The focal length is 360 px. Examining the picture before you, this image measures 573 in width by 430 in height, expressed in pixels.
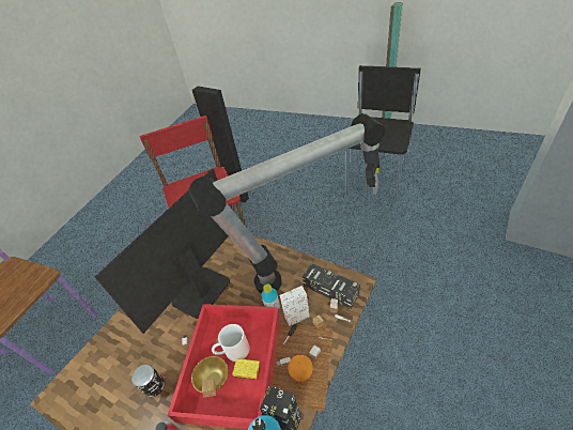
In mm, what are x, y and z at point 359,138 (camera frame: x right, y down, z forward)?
(261, -272, 1275)

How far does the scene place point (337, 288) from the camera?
4.503 feet

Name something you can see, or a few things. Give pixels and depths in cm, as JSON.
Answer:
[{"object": "box", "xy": [295, 305], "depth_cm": 128.1}, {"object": "can", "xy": [148, 380], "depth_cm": 116.3}]

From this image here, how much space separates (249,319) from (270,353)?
0.712 feet

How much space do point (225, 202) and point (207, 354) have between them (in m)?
0.611

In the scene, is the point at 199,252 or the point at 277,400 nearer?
the point at 277,400

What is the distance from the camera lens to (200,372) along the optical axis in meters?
1.247

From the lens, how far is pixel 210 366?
49.80 inches

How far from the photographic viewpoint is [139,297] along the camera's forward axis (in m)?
1.212

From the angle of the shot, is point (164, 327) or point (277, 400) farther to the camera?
point (164, 327)

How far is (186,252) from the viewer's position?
4.327 ft

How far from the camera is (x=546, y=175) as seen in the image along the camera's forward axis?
194.8 cm

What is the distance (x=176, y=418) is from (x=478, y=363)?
1522 millimetres

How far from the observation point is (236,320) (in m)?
1.402

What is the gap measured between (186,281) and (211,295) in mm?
137

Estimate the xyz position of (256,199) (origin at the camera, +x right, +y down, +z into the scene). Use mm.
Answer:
(-254, -126, 2948)

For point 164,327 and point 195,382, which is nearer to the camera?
point 195,382

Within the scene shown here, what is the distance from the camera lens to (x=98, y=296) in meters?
2.422
